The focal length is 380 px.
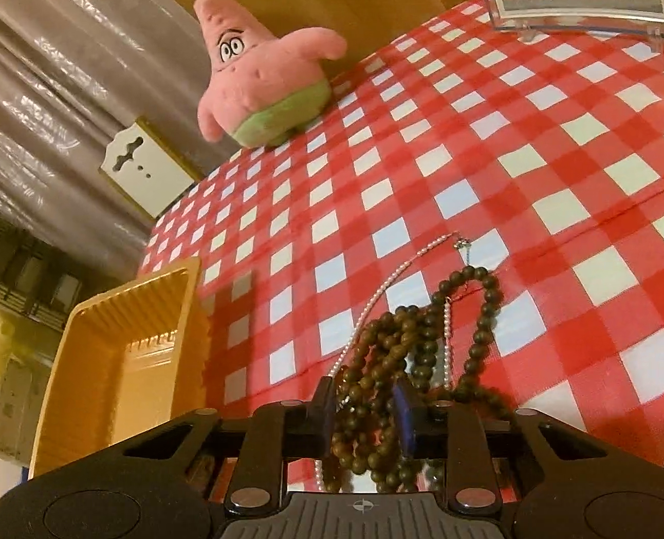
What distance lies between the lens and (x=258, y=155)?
56.8 cm

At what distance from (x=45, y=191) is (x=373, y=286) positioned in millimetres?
2068

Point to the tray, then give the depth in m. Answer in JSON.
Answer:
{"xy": [122, 350], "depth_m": 0.416}

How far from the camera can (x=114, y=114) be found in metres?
1.340

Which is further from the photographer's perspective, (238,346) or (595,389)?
(238,346)

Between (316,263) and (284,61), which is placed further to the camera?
(284,61)

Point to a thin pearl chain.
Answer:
(393, 278)

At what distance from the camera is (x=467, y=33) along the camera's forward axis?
0.390m

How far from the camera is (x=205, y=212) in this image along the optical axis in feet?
1.884

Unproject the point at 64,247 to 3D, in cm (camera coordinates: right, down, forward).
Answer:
(-161.1, -15.9, 190.2)

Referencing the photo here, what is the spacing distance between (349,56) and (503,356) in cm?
51.4

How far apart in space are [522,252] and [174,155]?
4.992ft

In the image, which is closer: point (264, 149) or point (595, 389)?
point (595, 389)

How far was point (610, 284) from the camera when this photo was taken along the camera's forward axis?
155 mm

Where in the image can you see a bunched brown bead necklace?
(405, 329)

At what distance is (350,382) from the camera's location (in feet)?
0.693

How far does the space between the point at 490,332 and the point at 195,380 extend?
248 mm

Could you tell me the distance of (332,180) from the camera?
38.1 cm

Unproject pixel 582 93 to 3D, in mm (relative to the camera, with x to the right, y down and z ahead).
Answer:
(189, -142, 230)

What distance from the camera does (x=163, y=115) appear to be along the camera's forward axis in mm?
1400

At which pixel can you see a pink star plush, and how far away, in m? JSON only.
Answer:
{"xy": [260, 73], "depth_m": 0.434}
